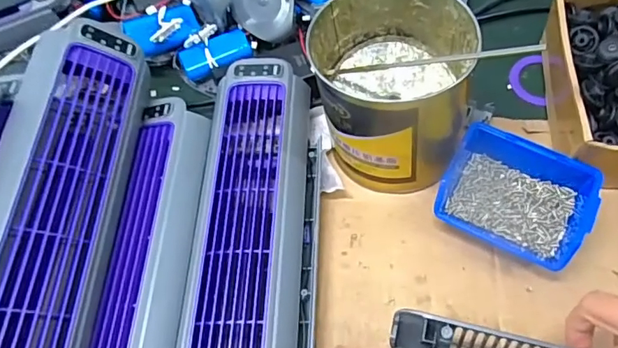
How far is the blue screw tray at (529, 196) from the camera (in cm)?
39.8
